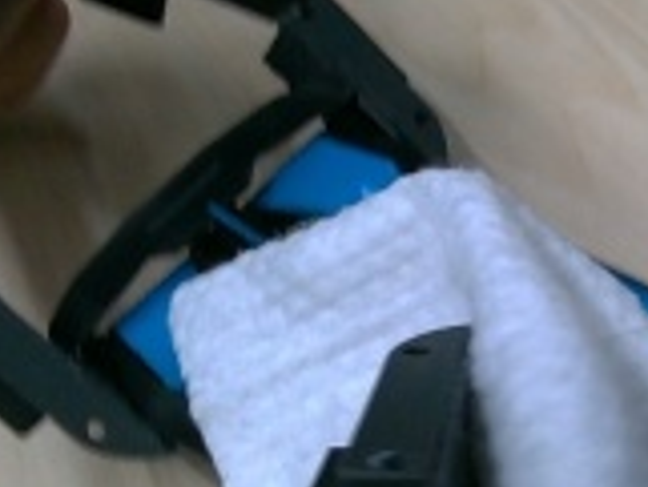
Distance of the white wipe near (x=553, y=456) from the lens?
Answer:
8.5 centimeters.
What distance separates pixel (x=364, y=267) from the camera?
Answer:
11.9 centimeters.
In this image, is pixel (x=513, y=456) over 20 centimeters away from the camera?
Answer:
No.
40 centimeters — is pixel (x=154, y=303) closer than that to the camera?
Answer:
Yes.
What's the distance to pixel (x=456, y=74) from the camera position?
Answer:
20.9 centimeters.
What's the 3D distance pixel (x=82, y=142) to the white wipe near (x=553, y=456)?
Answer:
18.7 centimeters.
